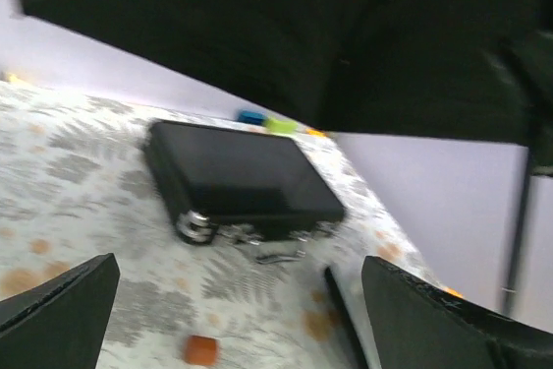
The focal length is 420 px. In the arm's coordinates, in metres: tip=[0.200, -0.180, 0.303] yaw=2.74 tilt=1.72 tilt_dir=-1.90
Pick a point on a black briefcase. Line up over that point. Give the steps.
Black briefcase: pixel (247, 193)
Where the gripper would land: below the picture
Offset right in the picture ≈ 0.116 m
Offset up in the picture ≈ 0.369 m
Picture right, in the arm's axes = (cos(yaw), sin(yaw)) = (cos(2.74), sin(2.74)) = (-0.920, 0.391)
Picture up, in the arm's axes = (-sin(yaw), cos(yaw)) = (-0.391, -0.920)
Move = offset right × picture right + offset up × picture up = 0.116 × (-0.920, 0.391) + 0.369 × (-0.391, -0.920) = (-0.251, -0.294) m
New position = tip + move = (0.200, -0.180) + (-0.251, -0.294) = (-0.051, -0.474) m
Length of the move = √((-0.251)² + (-0.294)²) = 0.387 m
Lined up already (within 0.02 m)? 0.387 ≥ 0.02, so no
